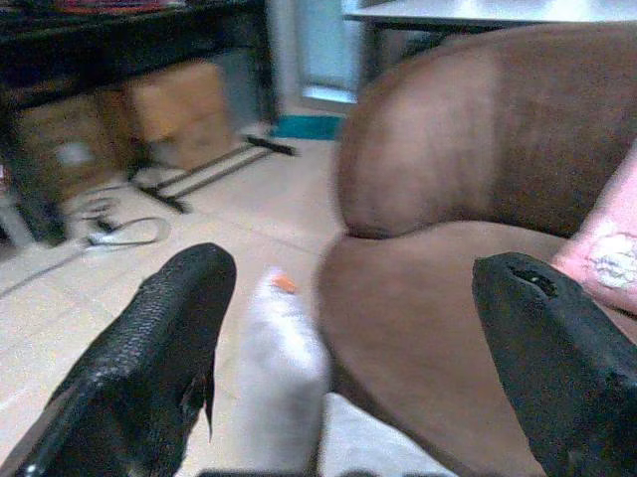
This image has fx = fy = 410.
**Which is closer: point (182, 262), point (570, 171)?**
point (182, 262)

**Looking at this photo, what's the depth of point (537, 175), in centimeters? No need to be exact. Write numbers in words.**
eighty centimetres

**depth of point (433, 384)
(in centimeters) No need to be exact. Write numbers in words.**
fifty-six centimetres

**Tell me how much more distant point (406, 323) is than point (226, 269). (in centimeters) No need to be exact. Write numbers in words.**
fifty-three centimetres

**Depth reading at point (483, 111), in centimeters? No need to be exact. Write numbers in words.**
eighty centimetres

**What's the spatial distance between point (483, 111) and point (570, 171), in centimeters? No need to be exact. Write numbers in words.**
twenty centimetres

